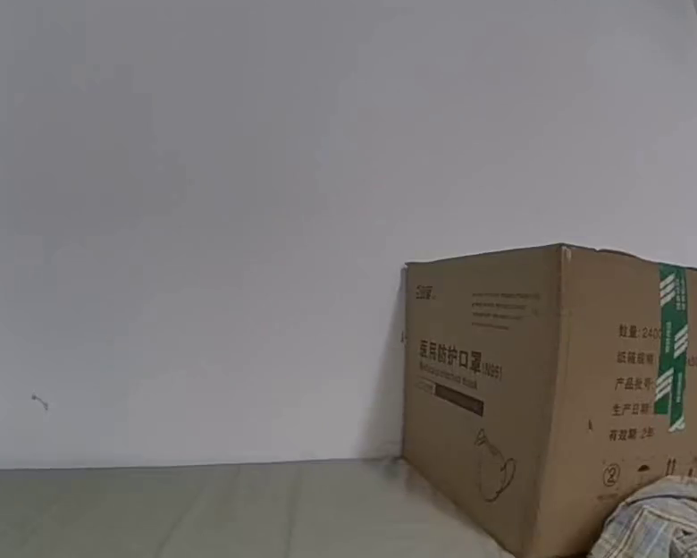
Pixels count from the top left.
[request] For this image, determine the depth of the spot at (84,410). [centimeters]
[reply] 107.0 cm
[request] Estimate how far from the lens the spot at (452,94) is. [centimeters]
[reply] 134.3 cm
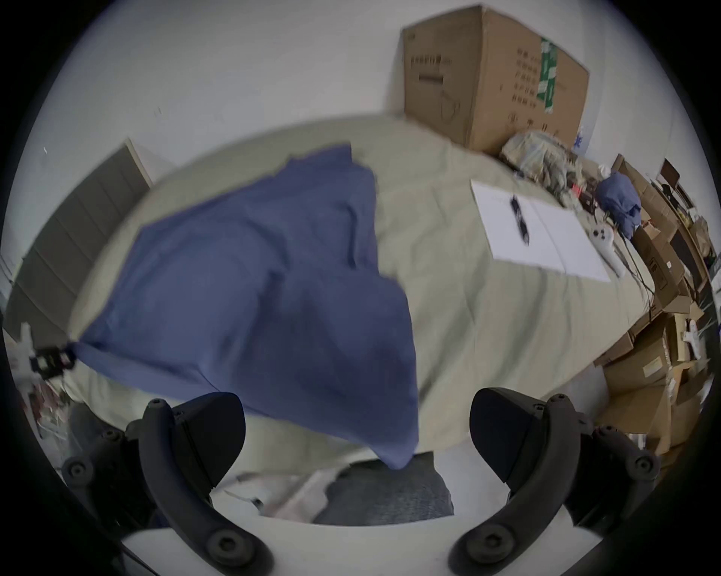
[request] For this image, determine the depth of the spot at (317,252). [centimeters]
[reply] 26.5 cm
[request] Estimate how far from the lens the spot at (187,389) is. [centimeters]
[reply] 17.2 cm
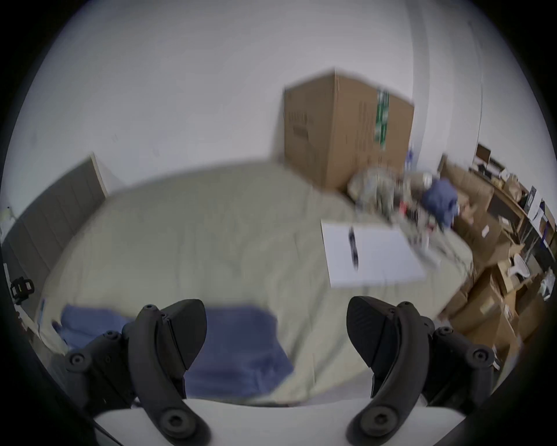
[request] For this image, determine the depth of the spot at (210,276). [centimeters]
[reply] 36.6 cm
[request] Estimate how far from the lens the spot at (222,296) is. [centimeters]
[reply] 32.7 cm
